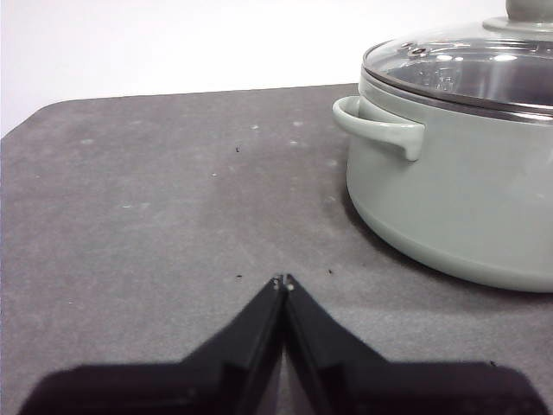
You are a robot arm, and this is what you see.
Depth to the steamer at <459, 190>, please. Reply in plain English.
The camera is separated from the steamer at <459, 190> by 242 mm.

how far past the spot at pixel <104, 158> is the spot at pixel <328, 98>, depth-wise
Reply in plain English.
The depth of the spot at pixel <328, 98> exceeds that of the spot at pixel <104, 158> by 187 mm.

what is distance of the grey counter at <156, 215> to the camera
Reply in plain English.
In camera coordinates, the grey counter at <156, 215> has a depth of 384 mm.

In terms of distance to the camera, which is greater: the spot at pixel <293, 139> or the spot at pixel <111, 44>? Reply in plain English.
Seen from the camera, of the spot at pixel <293, 139> and the spot at pixel <111, 44> the further one is the spot at pixel <111, 44>.

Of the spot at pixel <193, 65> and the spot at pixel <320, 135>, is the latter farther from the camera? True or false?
false

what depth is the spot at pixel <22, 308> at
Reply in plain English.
The image puts the spot at pixel <22, 308> at a depth of 283 mm.

